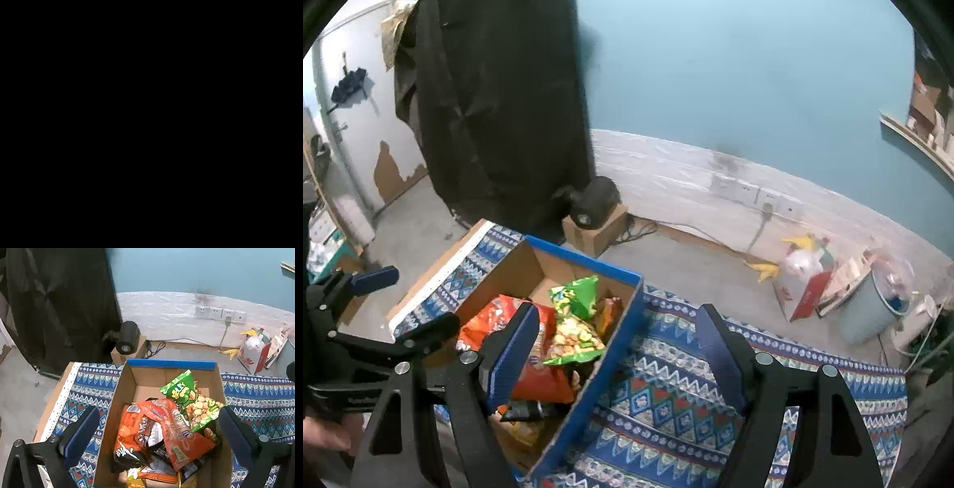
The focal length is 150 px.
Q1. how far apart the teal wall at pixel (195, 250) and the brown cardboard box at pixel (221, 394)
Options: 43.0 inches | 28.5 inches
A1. 28.5 inches

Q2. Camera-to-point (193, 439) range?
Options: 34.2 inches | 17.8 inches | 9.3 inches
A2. 9.3 inches

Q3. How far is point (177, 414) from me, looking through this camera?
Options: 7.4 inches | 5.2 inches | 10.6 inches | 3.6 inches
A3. 10.6 inches

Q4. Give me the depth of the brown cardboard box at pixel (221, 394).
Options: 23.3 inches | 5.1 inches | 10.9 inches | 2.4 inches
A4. 10.9 inches

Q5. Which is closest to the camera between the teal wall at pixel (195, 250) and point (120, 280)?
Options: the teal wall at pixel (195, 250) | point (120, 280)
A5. the teal wall at pixel (195, 250)

